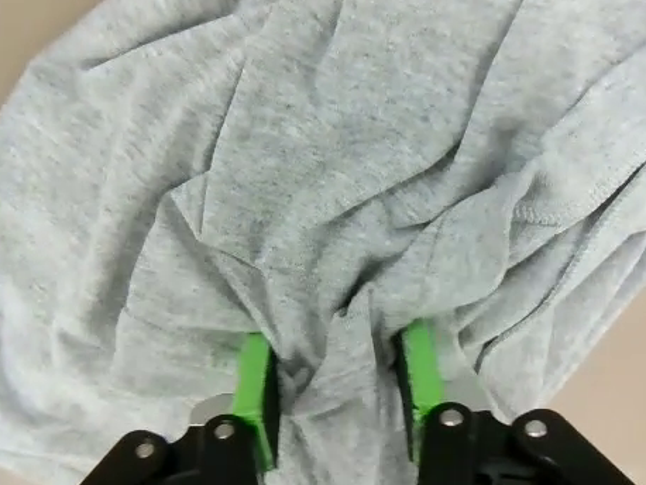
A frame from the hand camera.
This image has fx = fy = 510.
- Farther one, the point at <621, 465> or the point at <344, 54>?
- the point at <621, 465>
- How far off is the point at <356, 313> from whoever took this picture in inches? Round it.
- 5 in
- Does the camera see the point at <151, 482> at a greater distance than the point at <566, 334>? Return a boolean.
- false
- Estimate depth: the point at <467, 450>. Report lengths in inches. Round it.
- 4 in
- From this vantage point, how far off is the point at <501, 131> in inches? Round it.
- 5 in
- Can you measure the point at <566, 334> to the point at <151, 482> in inches? Round it.
- 5 in
